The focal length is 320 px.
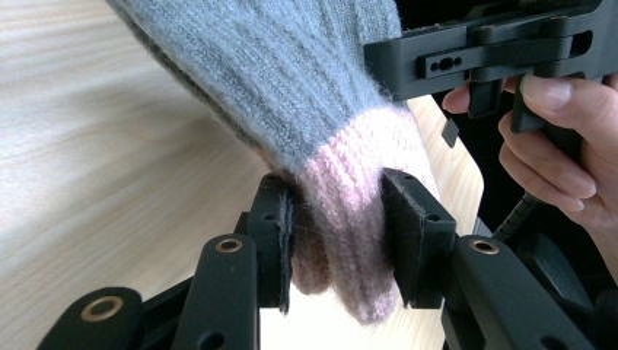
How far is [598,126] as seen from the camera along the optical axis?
131mm

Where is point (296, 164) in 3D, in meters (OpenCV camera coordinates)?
(-0.003, -0.003, 0.085)

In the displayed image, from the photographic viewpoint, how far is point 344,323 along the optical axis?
7.59 inches

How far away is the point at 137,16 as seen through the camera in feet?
0.279

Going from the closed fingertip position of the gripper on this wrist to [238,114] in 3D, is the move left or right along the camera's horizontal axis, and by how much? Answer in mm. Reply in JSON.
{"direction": "left", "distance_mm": 29}

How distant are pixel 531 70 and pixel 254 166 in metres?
0.142

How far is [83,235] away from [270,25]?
112mm

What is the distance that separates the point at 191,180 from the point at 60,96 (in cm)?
6.7

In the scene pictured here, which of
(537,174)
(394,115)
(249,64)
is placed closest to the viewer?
(249,64)

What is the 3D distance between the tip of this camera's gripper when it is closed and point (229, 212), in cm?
8.0

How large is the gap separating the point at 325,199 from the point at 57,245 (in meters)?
0.110

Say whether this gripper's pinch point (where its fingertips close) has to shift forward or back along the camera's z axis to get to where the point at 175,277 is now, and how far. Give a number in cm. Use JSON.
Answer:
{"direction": "forward", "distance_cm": 3.0}

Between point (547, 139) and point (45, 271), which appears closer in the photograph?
point (45, 271)

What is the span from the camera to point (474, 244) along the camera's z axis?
2.70 inches

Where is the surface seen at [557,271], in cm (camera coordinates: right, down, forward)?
(26.6, 10.4, 33.3)

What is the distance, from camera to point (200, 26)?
0.257 ft

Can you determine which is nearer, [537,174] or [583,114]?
[583,114]

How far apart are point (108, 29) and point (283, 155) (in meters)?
0.143

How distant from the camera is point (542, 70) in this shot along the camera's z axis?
111 millimetres

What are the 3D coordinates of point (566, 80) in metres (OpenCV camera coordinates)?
(0.103, -0.037, 0.124)

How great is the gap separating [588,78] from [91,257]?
0.207 meters

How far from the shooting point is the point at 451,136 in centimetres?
38.3

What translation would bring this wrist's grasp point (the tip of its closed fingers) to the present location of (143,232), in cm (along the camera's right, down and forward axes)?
(-8.5, 2.0, 2.9)

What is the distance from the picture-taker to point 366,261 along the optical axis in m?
0.090

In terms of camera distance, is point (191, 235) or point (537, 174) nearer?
point (191, 235)

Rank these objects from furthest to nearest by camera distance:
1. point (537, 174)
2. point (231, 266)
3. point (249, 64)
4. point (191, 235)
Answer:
1. point (537, 174)
2. point (191, 235)
3. point (249, 64)
4. point (231, 266)

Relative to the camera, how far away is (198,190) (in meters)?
0.164
